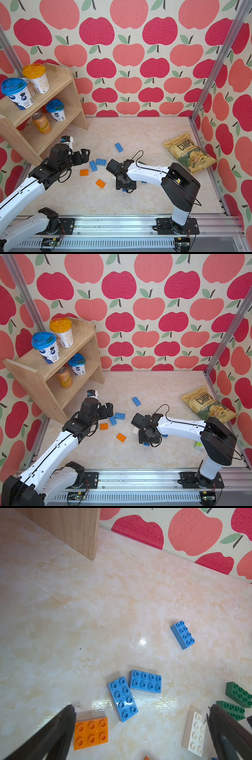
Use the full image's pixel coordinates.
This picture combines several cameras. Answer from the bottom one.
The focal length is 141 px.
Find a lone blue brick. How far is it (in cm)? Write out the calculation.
Pixel: (182, 634)
Edges: (176, 623), (190, 646)
Size in the image = √((190 - 176)² + (646 - 623)²) = 27 px
Actual size ≈ 6.4 cm
Depth = focal length × actual size / size in the image = 141 × 6.4 / 27 = 33.4 cm
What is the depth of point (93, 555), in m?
0.347
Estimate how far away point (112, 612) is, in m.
0.325
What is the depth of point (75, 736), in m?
0.206
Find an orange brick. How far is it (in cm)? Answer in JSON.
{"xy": [91, 732], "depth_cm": 21.3}
